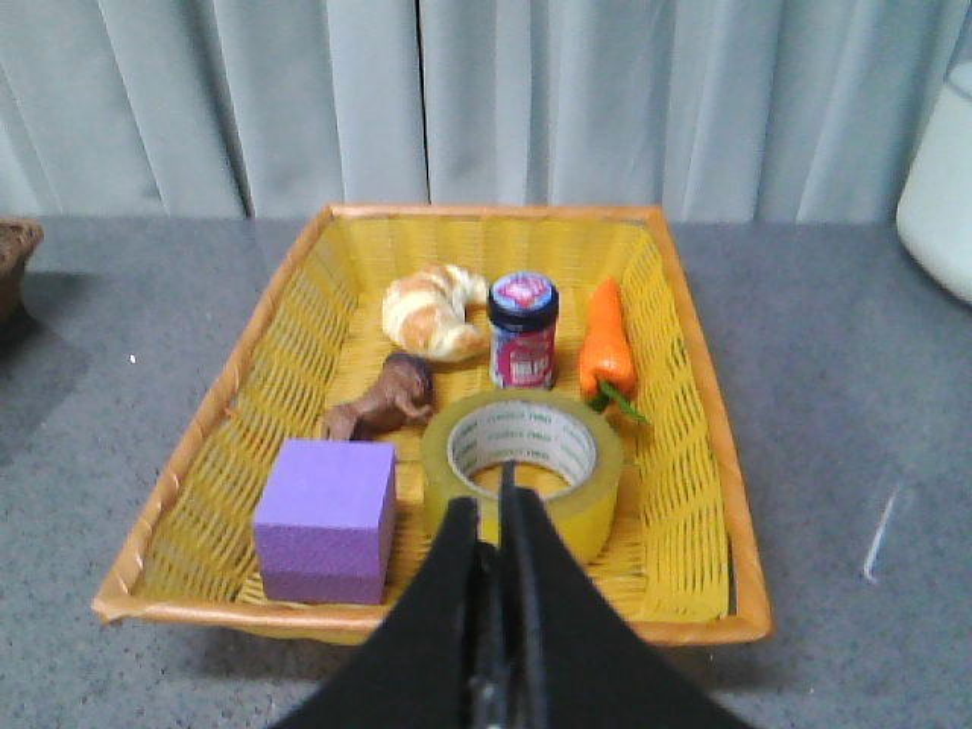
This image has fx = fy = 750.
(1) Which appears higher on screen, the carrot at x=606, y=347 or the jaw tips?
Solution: the carrot at x=606, y=347
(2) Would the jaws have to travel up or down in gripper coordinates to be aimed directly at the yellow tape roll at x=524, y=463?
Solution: down
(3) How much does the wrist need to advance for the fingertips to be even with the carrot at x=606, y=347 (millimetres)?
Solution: 378
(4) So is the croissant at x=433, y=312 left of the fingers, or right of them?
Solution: left
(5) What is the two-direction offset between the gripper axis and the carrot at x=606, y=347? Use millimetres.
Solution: 79 to the right and 107 down
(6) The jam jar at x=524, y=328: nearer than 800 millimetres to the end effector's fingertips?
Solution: yes
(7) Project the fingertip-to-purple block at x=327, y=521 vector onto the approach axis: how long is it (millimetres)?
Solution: 205
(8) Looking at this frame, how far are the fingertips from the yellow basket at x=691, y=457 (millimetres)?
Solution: 322
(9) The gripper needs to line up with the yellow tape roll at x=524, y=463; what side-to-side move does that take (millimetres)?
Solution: 22 to the right
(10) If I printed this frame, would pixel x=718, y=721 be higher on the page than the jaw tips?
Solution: no
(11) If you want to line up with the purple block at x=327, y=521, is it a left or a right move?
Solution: left
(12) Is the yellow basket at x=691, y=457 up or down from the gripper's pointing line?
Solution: down
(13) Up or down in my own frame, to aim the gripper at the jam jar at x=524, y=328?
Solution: down
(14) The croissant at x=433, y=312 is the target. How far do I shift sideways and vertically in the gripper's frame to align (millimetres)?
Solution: 40 to the left and 94 down
